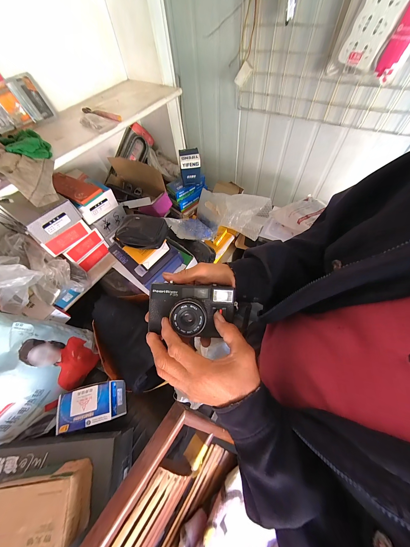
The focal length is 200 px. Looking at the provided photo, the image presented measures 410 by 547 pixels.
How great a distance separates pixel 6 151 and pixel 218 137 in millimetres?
779

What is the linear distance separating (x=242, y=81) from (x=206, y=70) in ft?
0.427

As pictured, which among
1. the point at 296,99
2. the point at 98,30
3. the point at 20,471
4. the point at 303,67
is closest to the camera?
the point at 20,471

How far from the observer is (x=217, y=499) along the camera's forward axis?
49.0cm

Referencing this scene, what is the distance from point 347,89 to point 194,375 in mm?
764

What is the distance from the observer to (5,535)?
0.336 m

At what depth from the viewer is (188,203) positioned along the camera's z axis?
35.10 inches

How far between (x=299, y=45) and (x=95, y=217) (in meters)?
0.750

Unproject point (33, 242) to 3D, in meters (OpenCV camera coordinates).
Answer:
(-0.526, -0.094, 0.601)

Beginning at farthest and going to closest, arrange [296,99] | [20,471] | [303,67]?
1. [296,99]
2. [303,67]
3. [20,471]

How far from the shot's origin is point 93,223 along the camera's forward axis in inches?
27.96

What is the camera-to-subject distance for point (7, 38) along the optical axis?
30.85 inches

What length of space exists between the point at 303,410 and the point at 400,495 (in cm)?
10.5

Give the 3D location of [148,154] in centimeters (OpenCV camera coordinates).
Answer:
(-23.3, -49.3, 81.7)

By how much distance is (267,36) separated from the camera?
0.475m

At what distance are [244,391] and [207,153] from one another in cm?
104.7

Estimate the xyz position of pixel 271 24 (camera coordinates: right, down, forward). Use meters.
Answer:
(0.149, -0.561, 0.442)

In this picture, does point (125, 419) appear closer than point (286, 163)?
Yes

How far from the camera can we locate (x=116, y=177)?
0.829m

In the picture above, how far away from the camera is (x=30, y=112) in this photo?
22.35 inches

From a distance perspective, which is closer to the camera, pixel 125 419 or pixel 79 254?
pixel 125 419

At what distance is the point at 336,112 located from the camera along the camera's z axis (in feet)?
1.828

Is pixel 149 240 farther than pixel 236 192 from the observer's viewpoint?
No
